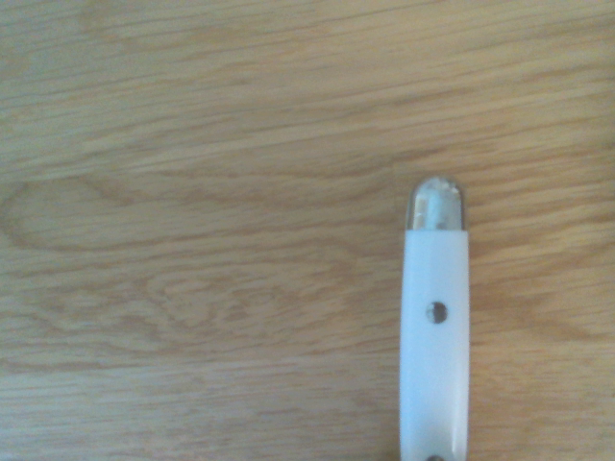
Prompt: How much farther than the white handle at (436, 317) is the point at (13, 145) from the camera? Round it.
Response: 0.03 metres

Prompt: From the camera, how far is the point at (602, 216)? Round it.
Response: 0.14 metres

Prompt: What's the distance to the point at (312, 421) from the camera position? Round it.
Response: 0.15 metres

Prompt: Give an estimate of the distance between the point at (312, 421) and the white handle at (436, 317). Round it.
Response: 0.04 metres

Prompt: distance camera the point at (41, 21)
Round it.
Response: 0.16 metres

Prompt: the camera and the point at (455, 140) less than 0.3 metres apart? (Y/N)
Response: Y

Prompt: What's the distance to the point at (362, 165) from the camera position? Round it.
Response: 0.15 metres

